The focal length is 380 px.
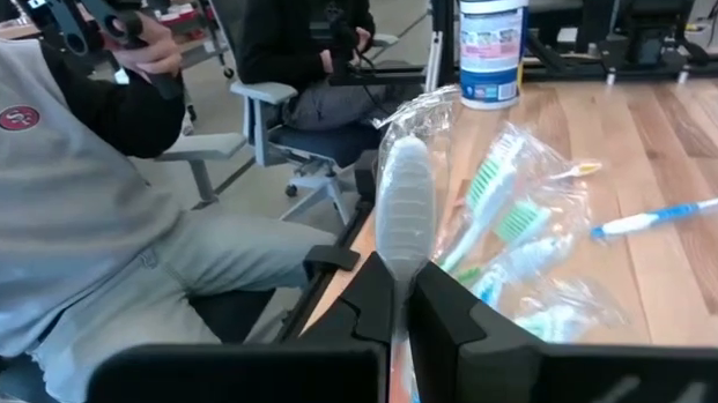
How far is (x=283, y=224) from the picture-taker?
0.901m

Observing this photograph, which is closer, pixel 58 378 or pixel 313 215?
pixel 58 378

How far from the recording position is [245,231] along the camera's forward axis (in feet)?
2.777

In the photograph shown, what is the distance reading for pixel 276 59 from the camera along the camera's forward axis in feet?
4.107

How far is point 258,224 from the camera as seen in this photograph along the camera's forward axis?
87.3cm

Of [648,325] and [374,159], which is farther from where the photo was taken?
[374,159]

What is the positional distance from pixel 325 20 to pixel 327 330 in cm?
86.5

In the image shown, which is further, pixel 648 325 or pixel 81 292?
pixel 81 292

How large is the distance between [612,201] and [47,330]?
0.880 metres

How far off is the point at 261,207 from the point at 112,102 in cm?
138.9

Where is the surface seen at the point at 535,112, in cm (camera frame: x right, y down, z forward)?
(30.1, -15.1, 63.4)

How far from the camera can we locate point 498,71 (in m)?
0.626

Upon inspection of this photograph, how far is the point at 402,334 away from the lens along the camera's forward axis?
0.093 meters

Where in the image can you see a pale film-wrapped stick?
(405, 202)

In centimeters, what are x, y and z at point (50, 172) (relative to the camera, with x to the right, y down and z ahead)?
(-52.2, -4.9, 63.3)

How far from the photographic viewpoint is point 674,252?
1.141ft

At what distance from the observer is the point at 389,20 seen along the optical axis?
4675 millimetres

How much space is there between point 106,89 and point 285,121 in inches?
34.10
